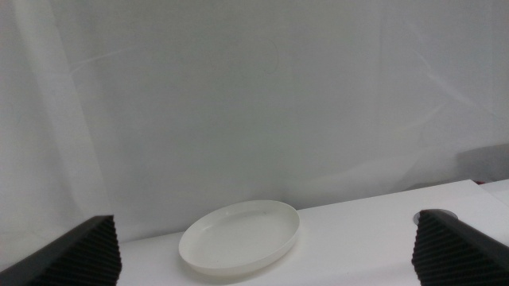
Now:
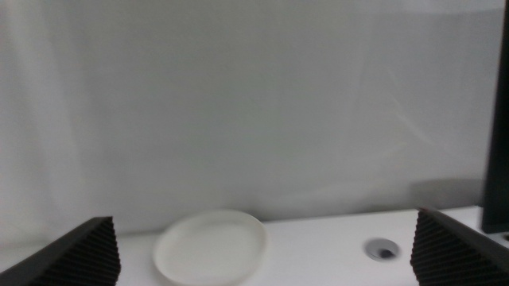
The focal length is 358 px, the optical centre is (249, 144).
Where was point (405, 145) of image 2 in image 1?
[443, 109]
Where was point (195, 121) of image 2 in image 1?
[210, 102]
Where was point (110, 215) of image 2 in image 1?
[133, 214]
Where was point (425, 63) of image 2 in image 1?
[450, 13]
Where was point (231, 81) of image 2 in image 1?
[243, 55]
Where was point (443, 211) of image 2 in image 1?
[500, 181]
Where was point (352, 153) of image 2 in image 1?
[385, 123]
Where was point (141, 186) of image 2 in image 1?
[162, 179]
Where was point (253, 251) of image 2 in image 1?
[286, 234]
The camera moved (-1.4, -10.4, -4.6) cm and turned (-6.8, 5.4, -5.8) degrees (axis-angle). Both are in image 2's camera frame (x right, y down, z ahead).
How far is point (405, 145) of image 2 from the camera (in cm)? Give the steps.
Match in image 1: (443, 109)
Lens distortion: small
Without the rotation = (443, 109) rotated by (6.8, -5.4, 5.8) degrees = (408, 86)
Disparity in y = 86 - 145 = -59 px
Pixels from centre = 86 - 144 = -58 px
Depth = (focal length * move down - pixels from centre * move ahead) / disparity = (358 * (-10.4) - (-58) * (-4.6)) / (-59) = (-3723.2 - 266.8) / (-59) = -3990 / (-59) = 67.6 cm
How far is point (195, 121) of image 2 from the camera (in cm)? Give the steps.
Match in image 1: (210, 102)
Lens distortion: small
Without the rotation = (210, 102) rotated by (6.8, -5.4, 5.8) degrees = (181, 52)
Disparity in y = 52 - 121 = -69 px
Pixels from centre = 52 - 144 = -92 px
Depth = (focal length * move down - pixels from centre * move ahead) / disparity = (358 * (-10.4) - (-92) * (-4.6)) / (-69) = (-3723.2 - 423.2) / (-69) = -4146.4 / (-69) = 60.1 cm
